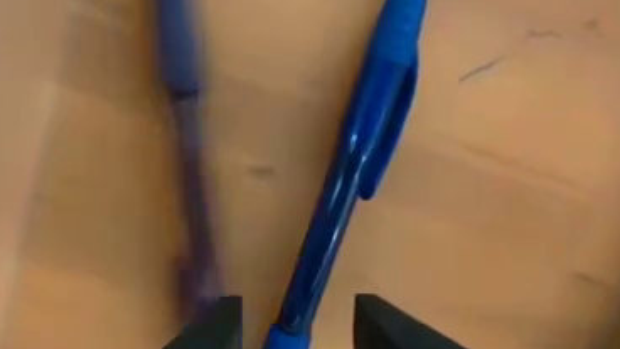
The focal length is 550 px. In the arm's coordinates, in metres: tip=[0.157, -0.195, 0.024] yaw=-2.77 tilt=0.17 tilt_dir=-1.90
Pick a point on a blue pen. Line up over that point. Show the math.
Blue pen: at (379, 105)
Where the gripper would land: (277, 261)
Error right in the picture ≈ 0.023 m
Error up in the picture ≈ 0.040 m
Picture right, in the arm's axes = (cos(yaw), sin(yaw)) = (cos(-2.77), sin(-2.77)) = (-0.932, -0.363)
Picture up, in the arm's axes = (-sin(yaw), cos(yaw)) = (0.363, -0.932)
Move = error right × picture right + error up × picture up = 0.023 × (-0.932, -0.363) + 0.040 × (0.363, -0.932) = (-0.007, -0.046) m
New position = tip + move = (0.157, -0.195) + (-0.007, -0.046) = (0.150, -0.241) m
Distance to move = √((-0.007)² + (-0.046)²) = 0.047 m
Lined up before the move (within 0.02 m)? 0.047 ≥ 0.02, so no
